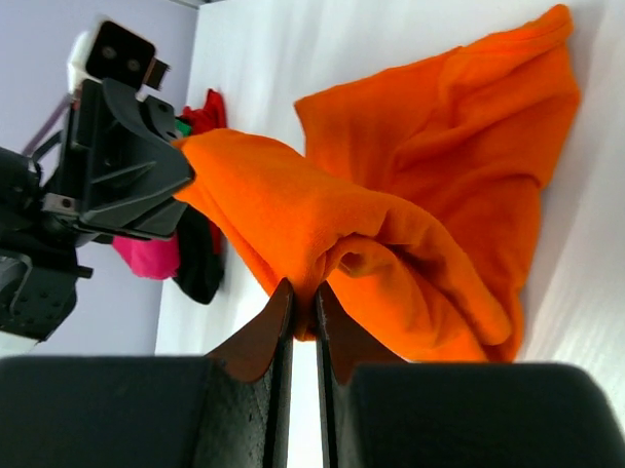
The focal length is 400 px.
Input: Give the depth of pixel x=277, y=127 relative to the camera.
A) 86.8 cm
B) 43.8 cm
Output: B
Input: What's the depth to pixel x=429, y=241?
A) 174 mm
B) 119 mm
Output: A
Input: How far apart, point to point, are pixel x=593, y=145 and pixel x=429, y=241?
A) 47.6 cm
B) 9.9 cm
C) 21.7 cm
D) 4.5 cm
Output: B
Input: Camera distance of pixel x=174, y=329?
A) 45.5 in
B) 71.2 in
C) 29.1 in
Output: C
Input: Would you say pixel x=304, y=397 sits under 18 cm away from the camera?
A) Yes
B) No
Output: B
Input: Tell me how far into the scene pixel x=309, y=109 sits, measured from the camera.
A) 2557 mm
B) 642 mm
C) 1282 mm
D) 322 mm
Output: D
